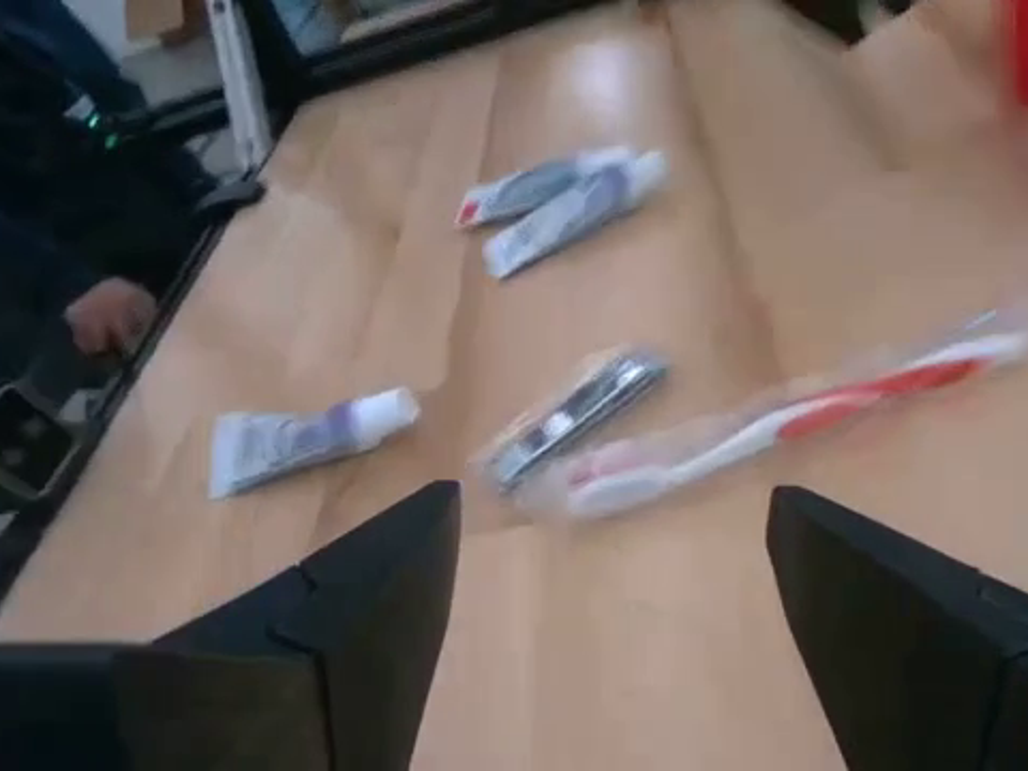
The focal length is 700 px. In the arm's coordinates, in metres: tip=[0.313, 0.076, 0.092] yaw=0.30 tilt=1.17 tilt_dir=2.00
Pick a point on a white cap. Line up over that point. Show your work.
White cap: at (388, 410)
Spot straight below the gripper: (724, 736)
Gap right in the picture ≈ -0.110 m
Gap up in the picture ≈ 0.128 m
Picture right, in the arm's axes = (cos(yaw), sin(yaw)) = (cos(0.30), sin(0.30)) = (0.955, 0.296)
Picture up, in the arm's axes = (-sin(yaw), cos(yaw)) = (-0.296, 0.955)
Move = gap right * picture right + gap up * picture up = -0.110 * (0.955, 0.296) + 0.128 * (-0.296, 0.955) = (-0.143, 0.090) m
New position = tip + move = (0.313, 0.076) + (-0.143, 0.090) = (0.170, 0.166) m
Distance to move = sqrt((-0.143)^2 + 0.090^2) = 0.169 m
Already lined up (within 0.02 m)? 0.169 >= 0.02, so no
